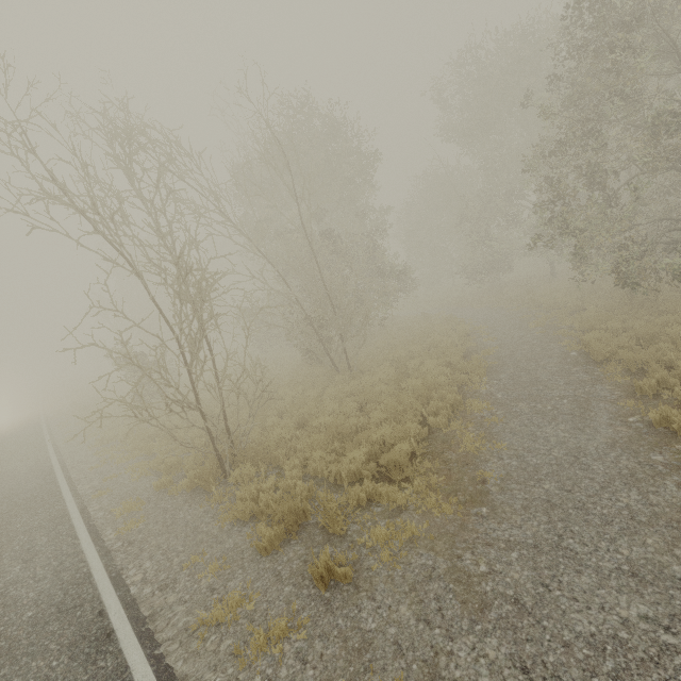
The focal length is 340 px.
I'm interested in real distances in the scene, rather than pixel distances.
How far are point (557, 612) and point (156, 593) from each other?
5483mm

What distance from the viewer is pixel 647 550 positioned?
4148 mm

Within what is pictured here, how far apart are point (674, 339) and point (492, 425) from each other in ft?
19.2

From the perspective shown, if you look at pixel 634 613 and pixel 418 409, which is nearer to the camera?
pixel 634 613

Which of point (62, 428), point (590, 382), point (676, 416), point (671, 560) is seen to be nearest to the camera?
point (671, 560)

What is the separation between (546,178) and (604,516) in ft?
41.5

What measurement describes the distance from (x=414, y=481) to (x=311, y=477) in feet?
7.88

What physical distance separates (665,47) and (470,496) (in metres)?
14.8

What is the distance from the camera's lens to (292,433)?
962 cm

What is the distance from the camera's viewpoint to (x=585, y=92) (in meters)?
11.2

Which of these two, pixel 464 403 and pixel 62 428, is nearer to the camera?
pixel 464 403

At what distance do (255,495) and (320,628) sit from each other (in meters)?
3.18

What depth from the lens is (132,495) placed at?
8.79 m

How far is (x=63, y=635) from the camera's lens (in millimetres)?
4707

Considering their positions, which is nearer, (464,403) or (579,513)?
(579,513)

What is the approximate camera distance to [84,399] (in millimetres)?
24688

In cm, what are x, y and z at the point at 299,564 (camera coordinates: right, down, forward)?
(-61, 336, 511)

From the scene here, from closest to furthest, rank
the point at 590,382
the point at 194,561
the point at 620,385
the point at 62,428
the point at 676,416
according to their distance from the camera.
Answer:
the point at 194,561
the point at 676,416
the point at 620,385
the point at 590,382
the point at 62,428

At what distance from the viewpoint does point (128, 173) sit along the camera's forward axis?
8.46m

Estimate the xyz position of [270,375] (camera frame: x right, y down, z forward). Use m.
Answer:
(-3.71, 1.84, 18.12)

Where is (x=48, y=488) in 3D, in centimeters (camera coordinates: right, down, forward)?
(-880, 447, 1026)

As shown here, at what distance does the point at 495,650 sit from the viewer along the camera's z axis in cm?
338

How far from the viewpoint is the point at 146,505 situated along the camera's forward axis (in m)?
8.05
